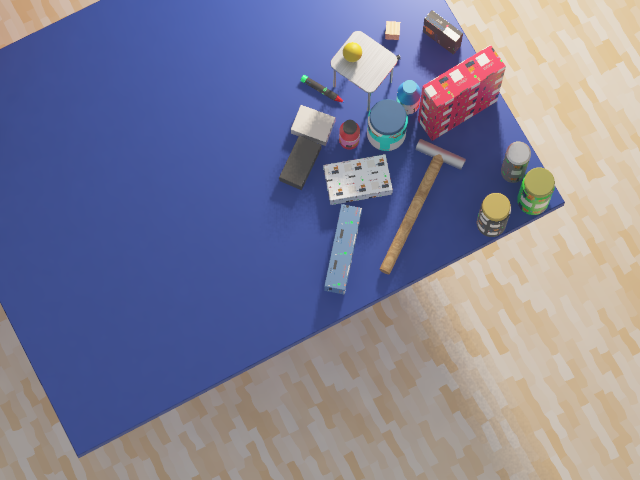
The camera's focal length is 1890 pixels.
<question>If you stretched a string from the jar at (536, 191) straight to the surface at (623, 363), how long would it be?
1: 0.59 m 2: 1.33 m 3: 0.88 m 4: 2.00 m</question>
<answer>3</answer>
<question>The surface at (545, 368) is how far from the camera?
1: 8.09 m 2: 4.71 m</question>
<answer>2</answer>
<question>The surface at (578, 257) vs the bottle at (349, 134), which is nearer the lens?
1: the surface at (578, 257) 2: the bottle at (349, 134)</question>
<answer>2</answer>
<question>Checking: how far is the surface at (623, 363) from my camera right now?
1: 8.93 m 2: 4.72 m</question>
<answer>2</answer>
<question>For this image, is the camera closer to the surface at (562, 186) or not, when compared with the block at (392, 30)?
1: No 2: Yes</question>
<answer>1</answer>
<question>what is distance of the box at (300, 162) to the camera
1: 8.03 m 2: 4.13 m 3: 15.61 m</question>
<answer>2</answer>
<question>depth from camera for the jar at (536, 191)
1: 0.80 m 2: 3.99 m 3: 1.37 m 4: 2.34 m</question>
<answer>2</answer>
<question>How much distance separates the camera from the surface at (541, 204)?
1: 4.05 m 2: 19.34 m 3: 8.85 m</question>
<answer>1</answer>
